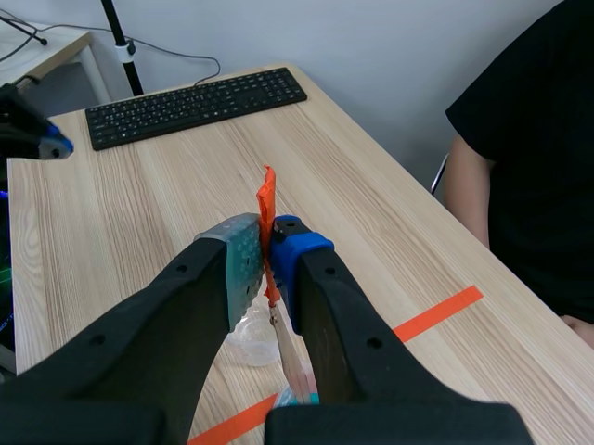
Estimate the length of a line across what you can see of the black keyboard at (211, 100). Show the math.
True size ≈ 42.2 cm
Opposite edges: (89, 130), (295, 81)
Size in pixels = sqrt((295 - 89)^2 + (130 - 81)^2) = 212 px
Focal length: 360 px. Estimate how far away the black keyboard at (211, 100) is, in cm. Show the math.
Distance = focal length * true size / size in pixels = 360 * 42.2 / 212 = 71.7 cm
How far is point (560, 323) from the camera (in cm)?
46.0
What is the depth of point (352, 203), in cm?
58.6
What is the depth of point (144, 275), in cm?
49.1
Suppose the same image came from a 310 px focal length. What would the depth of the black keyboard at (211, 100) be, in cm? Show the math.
Distance = focal length * true size / size in pixels = 310 * 42.2 / 212 = 61.7 cm
